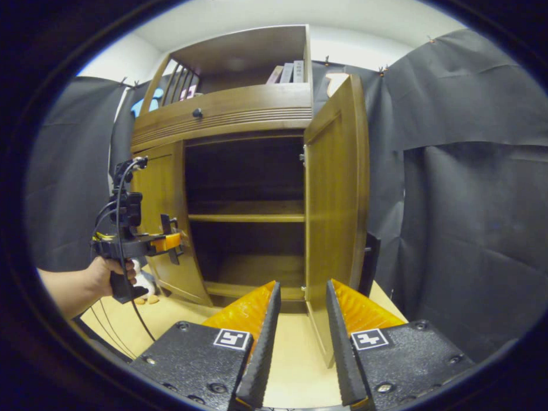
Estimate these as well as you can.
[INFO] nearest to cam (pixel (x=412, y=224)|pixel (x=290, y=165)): Pixel (x=290, y=165)
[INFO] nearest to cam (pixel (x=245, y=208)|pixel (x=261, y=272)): Pixel (x=245, y=208)
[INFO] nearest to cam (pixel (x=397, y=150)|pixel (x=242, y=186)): Pixel (x=242, y=186)
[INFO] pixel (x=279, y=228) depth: 77.6 cm
